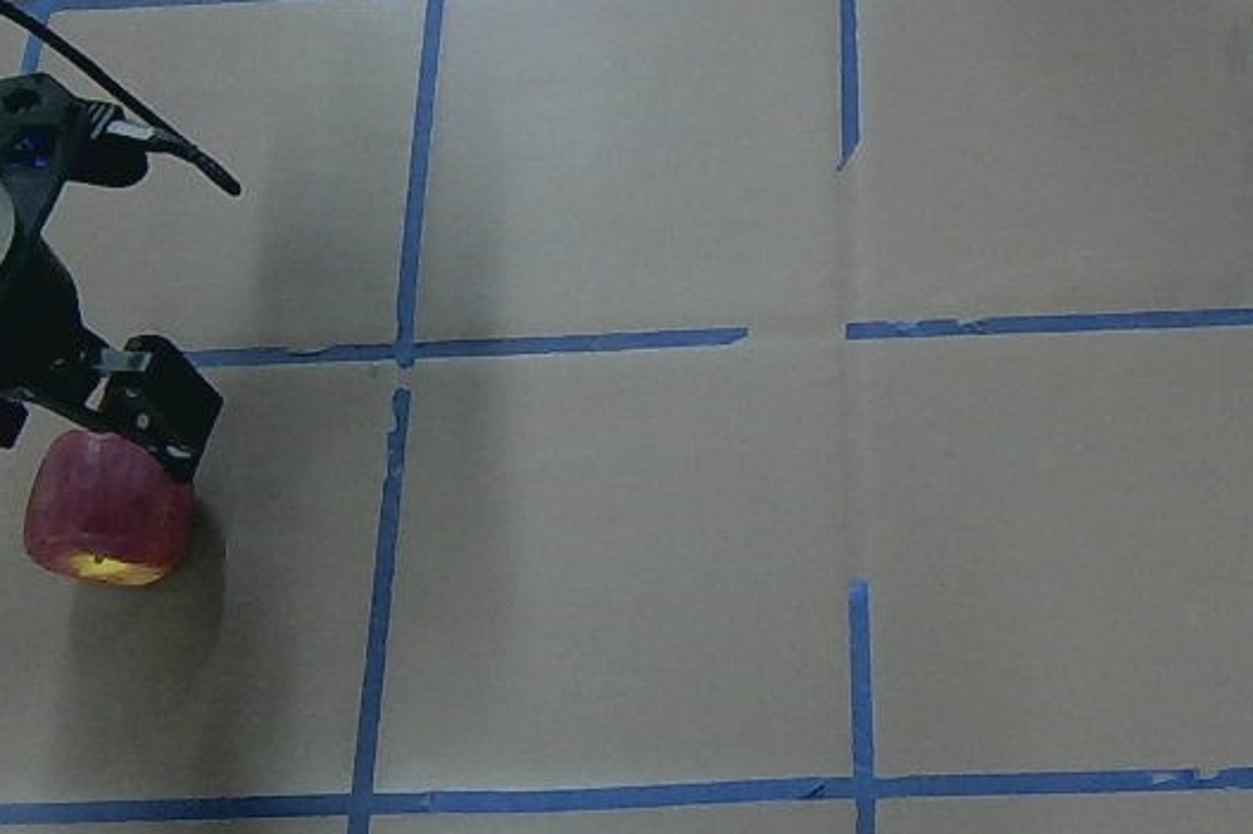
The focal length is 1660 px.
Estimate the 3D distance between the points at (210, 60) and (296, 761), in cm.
42.6
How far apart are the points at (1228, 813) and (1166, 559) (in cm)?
12.5
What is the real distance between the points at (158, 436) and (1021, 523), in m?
0.41
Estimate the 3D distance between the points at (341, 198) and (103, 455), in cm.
20.8
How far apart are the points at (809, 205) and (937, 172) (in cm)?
7.4
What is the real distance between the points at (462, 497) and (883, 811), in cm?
26.9
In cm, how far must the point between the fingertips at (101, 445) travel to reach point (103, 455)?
0.7
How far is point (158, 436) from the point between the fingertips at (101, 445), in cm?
7.3
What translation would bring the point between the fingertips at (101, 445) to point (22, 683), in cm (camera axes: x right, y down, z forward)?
-5.3, 12.0, 3.2
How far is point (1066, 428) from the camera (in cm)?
85.8
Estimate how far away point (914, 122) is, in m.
0.94
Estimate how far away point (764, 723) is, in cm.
79.9
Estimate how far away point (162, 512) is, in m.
0.81
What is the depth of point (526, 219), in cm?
92.4
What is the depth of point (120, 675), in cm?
82.9
